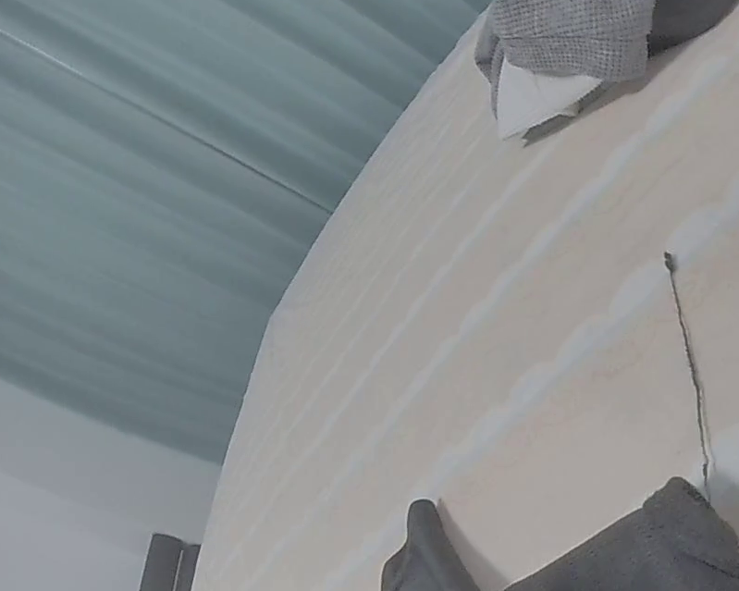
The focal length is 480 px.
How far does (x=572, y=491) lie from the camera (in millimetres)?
133

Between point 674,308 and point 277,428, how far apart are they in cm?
65.2

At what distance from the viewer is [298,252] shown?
1753mm

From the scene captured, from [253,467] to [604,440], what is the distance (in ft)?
2.381

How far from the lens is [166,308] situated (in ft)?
6.370

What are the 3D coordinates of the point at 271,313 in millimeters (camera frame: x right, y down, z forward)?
(-374, 65, 1925)

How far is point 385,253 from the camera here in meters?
0.556

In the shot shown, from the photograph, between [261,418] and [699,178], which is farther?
[261,418]

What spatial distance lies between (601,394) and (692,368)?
35 mm

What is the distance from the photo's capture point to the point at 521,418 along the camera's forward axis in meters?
0.178

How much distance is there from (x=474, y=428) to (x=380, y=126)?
1.382m

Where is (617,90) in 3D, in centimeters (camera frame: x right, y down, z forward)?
(13.1, -12.4, 24.4)

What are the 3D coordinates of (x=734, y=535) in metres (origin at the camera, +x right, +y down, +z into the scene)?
(0.078, 0.053, 0.076)

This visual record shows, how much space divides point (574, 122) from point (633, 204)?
0.116 metres

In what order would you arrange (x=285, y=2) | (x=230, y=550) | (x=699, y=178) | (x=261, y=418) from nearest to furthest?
(x=699, y=178) → (x=230, y=550) → (x=261, y=418) → (x=285, y=2)

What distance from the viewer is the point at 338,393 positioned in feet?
1.491

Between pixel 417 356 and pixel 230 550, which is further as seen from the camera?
pixel 230 550

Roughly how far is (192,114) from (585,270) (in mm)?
1541

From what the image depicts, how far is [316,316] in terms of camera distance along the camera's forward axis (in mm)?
807

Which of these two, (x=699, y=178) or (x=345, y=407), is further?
(x=345, y=407)

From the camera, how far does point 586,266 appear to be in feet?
0.612

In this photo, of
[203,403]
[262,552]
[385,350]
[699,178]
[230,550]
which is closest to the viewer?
[699,178]

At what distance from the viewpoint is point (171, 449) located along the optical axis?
8.260 feet
